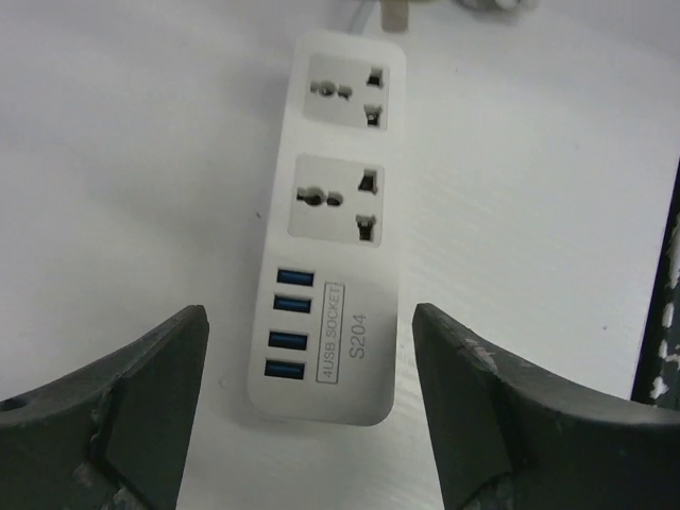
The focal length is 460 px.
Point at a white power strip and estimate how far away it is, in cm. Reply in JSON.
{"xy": [323, 356], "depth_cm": 14.9}
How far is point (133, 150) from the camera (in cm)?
20.0
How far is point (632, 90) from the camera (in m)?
0.244
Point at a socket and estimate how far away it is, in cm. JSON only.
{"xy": [347, 85], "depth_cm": 18.7}
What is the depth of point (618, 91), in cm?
24.3
